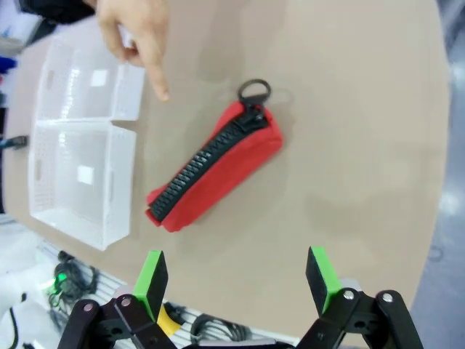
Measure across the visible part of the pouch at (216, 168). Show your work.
Real size ≈ 20.2 cm
Endpoints: (165, 229), (267, 110)
Size in pixels = √((267 - 165)² + (229 - 110)²) = 157 px
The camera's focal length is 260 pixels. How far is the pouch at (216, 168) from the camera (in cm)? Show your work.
Distance from the camera = focal length · real size / size in pixels = 260 · 20.2 / 157 = 33.5 cm
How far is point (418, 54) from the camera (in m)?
0.284
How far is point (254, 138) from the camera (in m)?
0.295
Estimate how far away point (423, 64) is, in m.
0.283
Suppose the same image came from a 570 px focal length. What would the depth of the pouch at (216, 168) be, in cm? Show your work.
Distance from the camera = focal length · real size / size in pixels = 570 · 20.2 / 157 = 73.3 cm
